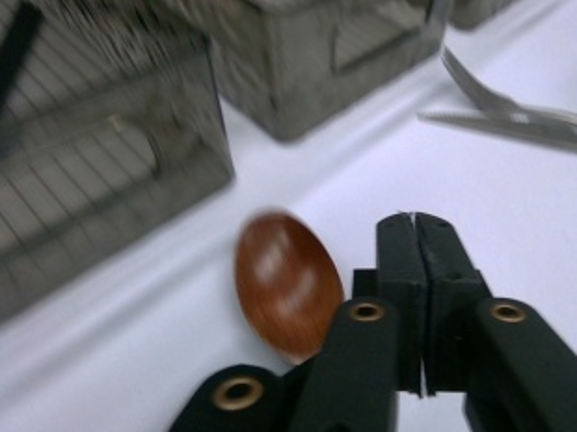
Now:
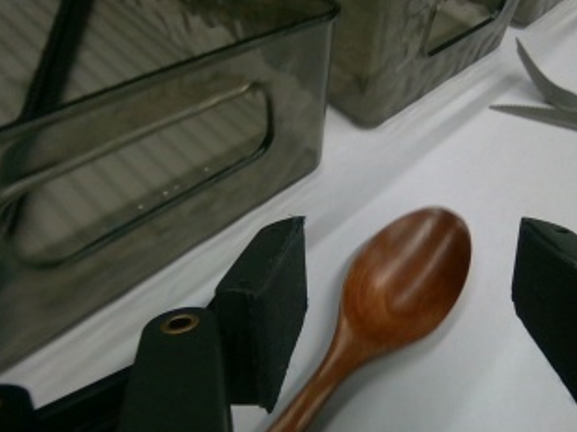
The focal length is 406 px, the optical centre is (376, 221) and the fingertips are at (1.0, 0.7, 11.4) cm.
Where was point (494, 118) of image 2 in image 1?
[421, 128]
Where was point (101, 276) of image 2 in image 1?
out of view
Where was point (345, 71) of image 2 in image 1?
[257, 90]
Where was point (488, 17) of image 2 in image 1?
[416, 25]
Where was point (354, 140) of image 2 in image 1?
[272, 155]
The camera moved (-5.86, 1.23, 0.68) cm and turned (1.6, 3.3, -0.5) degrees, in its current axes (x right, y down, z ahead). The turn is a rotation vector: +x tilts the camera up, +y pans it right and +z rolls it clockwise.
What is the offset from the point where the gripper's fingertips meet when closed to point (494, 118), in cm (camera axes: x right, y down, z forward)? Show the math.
Same point in image 1: (421, 128)
Lens distortion: small
With the camera's turn undone = (421, 128) rotated by (-1.6, -3.3, 0.5) degrees = (398, 141)
Parallax in x = 398 - 494 = -96 px
Pixels from centre = 398 - 376 = 22 px
Depth = (focal length * move right - pixels from centre * move ahead) / parallax = (406 * (-5.86) - 22 * 0.68) / (-96) = (-2379.16 - 14.96) / (-96) = -2394.12 / (-96) = 24.9 cm
Right of the camera = (x - centre x) * depth / focal length = (494 - 376) * 24.9 / 406 = 7.2 cm
Down from the camera = (y - centre y) * depth / focal length = (118 - 221) * 24.9 / 406 = -6.3 cm
From the fingertips = (right, down, depth) - fingertips = (7.2, -6.3, 24.9) - (1.0, 0.7, 11.4) = (6.2, -7.0, 13.5) cm
Between the fingers? no
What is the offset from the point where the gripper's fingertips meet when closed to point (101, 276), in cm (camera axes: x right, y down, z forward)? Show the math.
Same point in image 1: out of view, so can't triangulate
Estimated depth: about 13.3 cm
Right of the camera = (x - centre x) * depth / focal length = (101 - 376) * 13.3 / 406 = -9.0 cm
Down from the camera = (y - centre y) * depth / focal length = (276 - 221) * 13.3 / 406 = 1.8 cm
From the fingertips = (right, down, depth) - fingertips = (-9.0, 1.8, 13.3) - (1.0, 0.7, 11.4) = (-10.0, 1.1, 1.9) cm
Between the fingers? no
